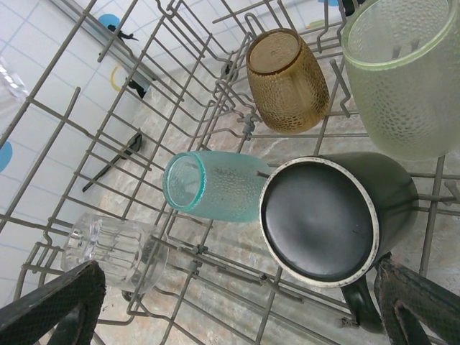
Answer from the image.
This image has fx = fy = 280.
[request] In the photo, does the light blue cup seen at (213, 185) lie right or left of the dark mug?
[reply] left
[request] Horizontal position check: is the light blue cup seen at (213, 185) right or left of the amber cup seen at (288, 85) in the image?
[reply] left
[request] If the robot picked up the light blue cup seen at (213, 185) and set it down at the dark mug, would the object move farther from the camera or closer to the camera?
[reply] closer
